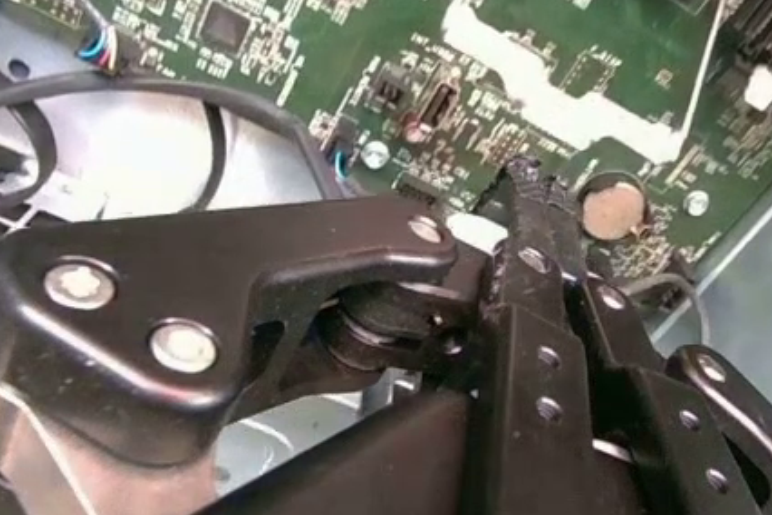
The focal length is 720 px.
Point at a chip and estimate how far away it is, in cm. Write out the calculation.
Pixel: (223, 26)
Edges: (203, 16), (245, 37)
Size in pixels = sqrt((245 - 203)^2 + (37 - 16)^2) = 47 px
Actual size ≈ 1.2 cm
Distance = focal length * actual size / size in pixels = 720 * 1.2 / 47 = 18.4 cm
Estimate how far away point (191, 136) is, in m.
0.218
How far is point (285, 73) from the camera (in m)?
0.198
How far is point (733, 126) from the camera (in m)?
0.213
